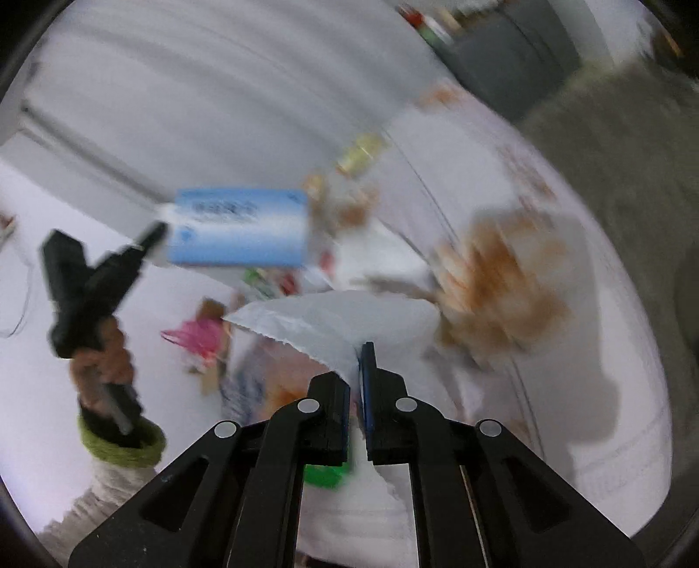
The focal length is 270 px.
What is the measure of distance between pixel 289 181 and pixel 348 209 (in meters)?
0.78

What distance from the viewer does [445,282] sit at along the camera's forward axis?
0.638 feet

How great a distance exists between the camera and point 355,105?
2.600 feet

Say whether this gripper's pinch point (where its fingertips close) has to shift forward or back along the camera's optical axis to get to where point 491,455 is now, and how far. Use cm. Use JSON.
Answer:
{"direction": "back", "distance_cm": 7.7}

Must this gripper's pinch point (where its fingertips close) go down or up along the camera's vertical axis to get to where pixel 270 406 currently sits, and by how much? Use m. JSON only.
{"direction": "down", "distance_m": 0.080}

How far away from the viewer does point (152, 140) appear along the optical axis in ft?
2.39

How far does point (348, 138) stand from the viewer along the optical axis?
90.0 cm

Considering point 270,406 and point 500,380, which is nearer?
point 500,380

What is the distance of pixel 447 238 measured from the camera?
0.683 ft

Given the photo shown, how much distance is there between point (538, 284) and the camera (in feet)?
0.44

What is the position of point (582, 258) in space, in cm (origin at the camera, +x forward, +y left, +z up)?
(11.6, -13.6, 2.1)

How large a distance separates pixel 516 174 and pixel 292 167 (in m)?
0.99

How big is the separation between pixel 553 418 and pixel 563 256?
0.311 ft

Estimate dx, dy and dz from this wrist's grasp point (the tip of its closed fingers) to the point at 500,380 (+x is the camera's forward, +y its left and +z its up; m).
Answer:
(0.005, -0.084, -0.014)

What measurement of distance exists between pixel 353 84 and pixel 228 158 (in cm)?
56.7

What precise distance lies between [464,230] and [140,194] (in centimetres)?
136.5

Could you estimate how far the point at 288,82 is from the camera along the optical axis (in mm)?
698

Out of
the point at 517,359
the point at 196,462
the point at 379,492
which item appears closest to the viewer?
the point at 196,462

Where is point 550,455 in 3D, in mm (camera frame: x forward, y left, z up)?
(92, -101, -83)

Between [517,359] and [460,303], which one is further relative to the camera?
[460,303]

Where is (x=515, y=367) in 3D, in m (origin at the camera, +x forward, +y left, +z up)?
(0.130, -0.092, -0.042)

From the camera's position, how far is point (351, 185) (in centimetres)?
40.5

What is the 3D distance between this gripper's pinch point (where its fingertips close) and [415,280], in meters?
0.12

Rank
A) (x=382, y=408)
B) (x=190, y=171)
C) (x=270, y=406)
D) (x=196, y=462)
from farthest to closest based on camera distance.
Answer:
(x=190, y=171) > (x=270, y=406) > (x=382, y=408) > (x=196, y=462)

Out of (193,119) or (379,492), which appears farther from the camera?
(193,119)

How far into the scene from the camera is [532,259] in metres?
0.14

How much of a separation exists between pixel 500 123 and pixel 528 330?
0.700 ft
